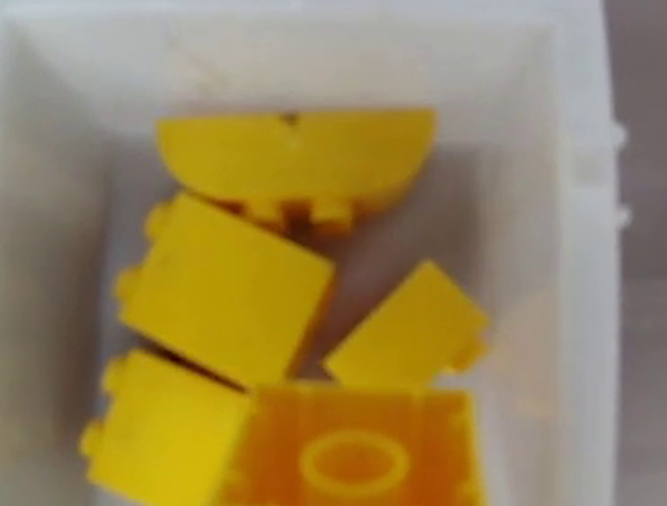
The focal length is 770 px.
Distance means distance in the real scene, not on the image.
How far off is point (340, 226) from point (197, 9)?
0.215ft

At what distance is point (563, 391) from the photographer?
0.379ft

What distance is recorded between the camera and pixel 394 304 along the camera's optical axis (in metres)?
0.161

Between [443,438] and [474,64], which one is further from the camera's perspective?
[474,64]

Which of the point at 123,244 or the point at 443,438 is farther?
the point at 123,244

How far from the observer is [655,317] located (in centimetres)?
19.2

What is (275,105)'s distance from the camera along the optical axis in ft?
0.535

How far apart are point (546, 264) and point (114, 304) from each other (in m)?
0.114

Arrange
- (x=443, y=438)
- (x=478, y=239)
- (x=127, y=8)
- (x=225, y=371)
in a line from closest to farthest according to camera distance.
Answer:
1. (x=443, y=438)
2. (x=127, y=8)
3. (x=225, y=371)
4. (x=478, y=239)

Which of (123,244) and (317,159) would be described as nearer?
(317,159)

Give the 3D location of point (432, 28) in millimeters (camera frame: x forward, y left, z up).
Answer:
(127, -17, 39)

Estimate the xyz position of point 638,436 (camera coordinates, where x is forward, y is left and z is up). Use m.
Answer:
(0.187, -0.081, -0.051)

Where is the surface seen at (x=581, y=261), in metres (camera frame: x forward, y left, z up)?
(0.118, -0.040, -0.002)

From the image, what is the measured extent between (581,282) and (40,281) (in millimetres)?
108

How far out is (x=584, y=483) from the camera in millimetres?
113

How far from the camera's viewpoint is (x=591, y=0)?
122mm

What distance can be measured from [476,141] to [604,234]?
64 millimetres

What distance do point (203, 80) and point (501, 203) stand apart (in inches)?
2.71

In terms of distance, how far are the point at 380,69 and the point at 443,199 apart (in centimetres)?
5.3

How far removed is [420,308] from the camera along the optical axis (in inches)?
6.34

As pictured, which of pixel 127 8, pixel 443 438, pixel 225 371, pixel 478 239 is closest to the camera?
pixel 443 438

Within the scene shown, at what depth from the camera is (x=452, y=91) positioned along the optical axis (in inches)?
5.98

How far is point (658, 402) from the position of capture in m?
0.189
